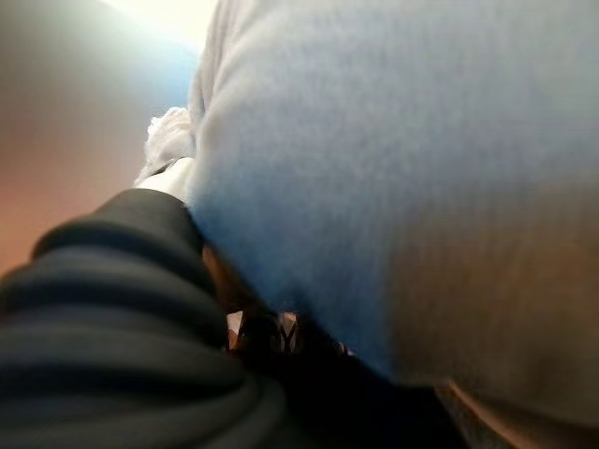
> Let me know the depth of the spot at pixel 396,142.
~56 millimetres
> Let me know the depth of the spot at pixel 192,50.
~638 millimetres
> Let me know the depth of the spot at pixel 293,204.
~64 millimetres
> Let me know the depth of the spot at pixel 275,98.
~66 millimetres
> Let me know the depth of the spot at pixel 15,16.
~551 millimetres
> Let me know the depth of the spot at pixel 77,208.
~656 millimetres
